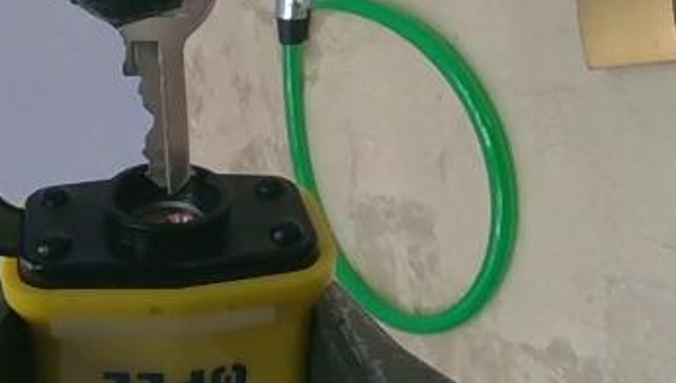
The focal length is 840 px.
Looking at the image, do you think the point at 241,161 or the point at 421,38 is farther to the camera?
the point at 241,161

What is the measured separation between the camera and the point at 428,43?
0.484 meters

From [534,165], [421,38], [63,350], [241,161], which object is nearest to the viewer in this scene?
[63,350]

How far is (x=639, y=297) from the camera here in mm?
425

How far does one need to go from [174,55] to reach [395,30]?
0.390 m

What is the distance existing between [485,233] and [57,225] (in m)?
0.392

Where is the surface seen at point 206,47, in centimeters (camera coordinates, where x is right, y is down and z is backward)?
(-11.2, -12.0, -69.2)

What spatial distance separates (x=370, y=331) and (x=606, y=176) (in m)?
0.334

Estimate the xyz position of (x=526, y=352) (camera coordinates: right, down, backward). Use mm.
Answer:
(101, 88, -485)

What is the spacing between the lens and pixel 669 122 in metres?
0.397

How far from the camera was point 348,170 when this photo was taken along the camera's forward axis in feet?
1.889

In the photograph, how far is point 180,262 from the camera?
117 mm

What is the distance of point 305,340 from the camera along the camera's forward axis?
0.128m

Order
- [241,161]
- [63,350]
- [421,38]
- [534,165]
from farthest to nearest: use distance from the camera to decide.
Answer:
1. [241,161]
2. [421,38]
3. [534,165]
4. [63,350]

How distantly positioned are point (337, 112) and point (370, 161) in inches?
1.67

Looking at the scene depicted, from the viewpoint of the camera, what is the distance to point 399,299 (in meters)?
0.559

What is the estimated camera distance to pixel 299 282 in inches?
4.81

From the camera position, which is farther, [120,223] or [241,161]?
[241,161]

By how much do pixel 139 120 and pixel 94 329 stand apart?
0.671 m

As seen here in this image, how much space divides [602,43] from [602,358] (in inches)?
6.28

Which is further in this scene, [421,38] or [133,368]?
[421,38]

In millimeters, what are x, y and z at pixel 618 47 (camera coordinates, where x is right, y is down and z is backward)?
(122, -64, -390)

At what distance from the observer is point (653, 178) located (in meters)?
0.408
